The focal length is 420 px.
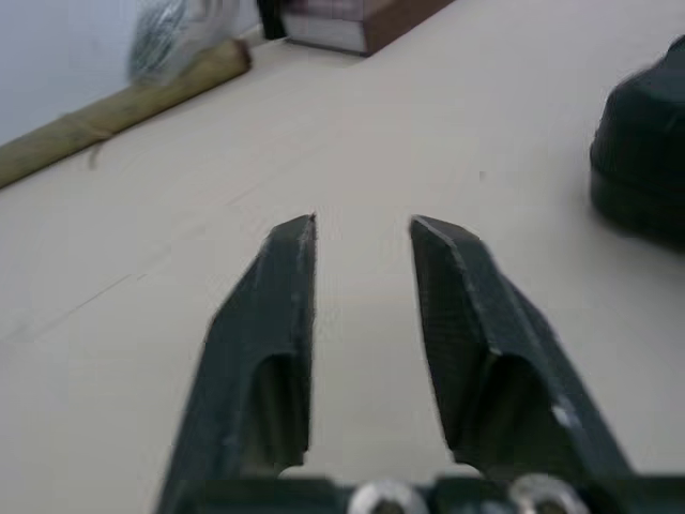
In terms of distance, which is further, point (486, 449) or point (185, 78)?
point (185, 78)

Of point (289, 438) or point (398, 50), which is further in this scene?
point (398, 50)

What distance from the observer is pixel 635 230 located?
0.16 m

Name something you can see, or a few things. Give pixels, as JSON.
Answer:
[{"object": "case", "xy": [641, 161]}]

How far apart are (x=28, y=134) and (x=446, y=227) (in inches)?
19.16

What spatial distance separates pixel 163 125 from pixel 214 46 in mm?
93

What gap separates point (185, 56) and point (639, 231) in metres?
0.40

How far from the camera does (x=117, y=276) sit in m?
0.24

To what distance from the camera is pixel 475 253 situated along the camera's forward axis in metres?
0.07

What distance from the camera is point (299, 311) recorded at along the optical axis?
6.4 centimetres

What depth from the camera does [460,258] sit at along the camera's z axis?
2.75 inches

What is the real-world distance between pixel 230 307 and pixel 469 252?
40mm

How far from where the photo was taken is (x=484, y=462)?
0.07 meters

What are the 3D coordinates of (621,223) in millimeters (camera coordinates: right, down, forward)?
(109, -13, 163)

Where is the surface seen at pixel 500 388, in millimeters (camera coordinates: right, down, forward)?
(23, 19, 61)

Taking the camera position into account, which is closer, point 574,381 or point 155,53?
point 574,381

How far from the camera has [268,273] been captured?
0.07m

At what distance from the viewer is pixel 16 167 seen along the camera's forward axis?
405 millimetres
